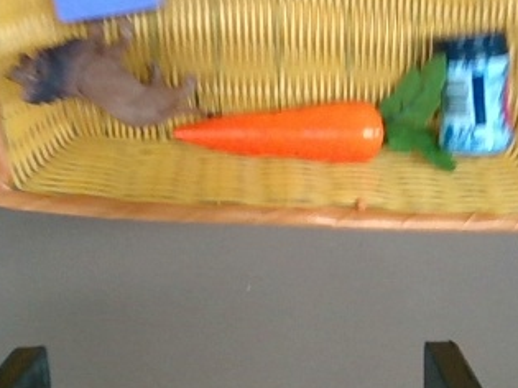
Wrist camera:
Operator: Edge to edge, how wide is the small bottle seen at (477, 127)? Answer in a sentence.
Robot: The real-world width of the small bottle seen at (477, 127) is close to 3.9 cm.
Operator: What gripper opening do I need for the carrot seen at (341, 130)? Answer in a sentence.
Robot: The span of the carrot seen at (341, 130) from edge to edge is 3.1 cm.
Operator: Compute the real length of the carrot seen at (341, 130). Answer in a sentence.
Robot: Lengthwise, the carrot seen at (341, 130) comes in at around 14.2 cm.
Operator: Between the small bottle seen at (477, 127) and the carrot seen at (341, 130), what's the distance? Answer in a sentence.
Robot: Going straight from the small bottle seen at (477, 127) to the carrot seen at (341, 130) covers 8.8 cm.
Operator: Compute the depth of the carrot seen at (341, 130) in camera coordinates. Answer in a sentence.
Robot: In this image, the depth of the carrot seen at (341, 130) is roughly 42.2 cm.
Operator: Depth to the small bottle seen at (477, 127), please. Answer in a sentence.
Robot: The small bottle seen at (477, 127) has a depth from the camera of 41.1 cm.
